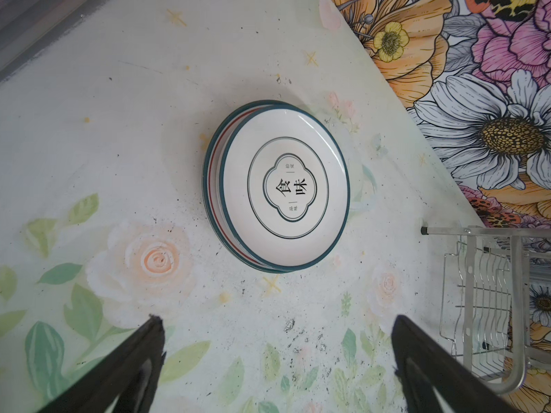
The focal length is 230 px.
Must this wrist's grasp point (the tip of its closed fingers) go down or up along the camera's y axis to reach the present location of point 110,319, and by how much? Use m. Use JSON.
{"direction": "down", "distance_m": 0.050}

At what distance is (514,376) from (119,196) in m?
0.553

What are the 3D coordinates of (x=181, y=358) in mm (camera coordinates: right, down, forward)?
(-98, 148, 250)

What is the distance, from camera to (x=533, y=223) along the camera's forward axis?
0.584 m

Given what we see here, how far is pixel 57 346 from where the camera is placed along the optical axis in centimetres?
20.3

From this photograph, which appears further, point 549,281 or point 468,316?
point 549,281

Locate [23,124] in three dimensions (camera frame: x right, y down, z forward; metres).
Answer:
(-0.213, -0.065, 0.198)

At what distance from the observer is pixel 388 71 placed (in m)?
0.442

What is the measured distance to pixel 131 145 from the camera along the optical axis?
9.26 inches

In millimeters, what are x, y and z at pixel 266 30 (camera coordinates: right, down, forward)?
(-13, -232, 320)

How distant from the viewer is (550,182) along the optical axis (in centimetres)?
47.2

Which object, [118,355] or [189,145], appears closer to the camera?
[118,355]

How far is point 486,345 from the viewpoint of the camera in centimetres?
59.9

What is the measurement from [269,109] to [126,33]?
0.161 m

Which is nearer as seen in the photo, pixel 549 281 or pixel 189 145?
pixel 189 145

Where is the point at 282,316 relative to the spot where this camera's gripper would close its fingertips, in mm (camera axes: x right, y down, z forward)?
(8, 88, 215)

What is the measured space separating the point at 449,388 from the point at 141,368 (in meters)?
0.096

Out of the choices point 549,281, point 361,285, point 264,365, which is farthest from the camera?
point 549,281

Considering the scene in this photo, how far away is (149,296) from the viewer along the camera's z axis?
23.8cm

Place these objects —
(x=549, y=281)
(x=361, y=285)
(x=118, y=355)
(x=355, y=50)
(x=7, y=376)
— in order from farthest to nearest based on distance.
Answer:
1. (x=549, y=281)
2. (x=355, y=50)
3. (x=361, y=285)
4. (x=7, y=376)
5. (x=118, y=355)

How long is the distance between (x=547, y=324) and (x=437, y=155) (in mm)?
614

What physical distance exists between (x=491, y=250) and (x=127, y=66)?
90.7 centimetres

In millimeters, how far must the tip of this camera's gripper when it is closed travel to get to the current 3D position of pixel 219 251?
190

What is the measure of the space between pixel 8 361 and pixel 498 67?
0.670m

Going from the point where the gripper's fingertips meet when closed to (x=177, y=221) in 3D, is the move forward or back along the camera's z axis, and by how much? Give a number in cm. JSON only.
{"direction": "forward", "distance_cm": 15.7}

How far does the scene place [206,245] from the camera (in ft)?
0.877

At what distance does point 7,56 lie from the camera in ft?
0.639
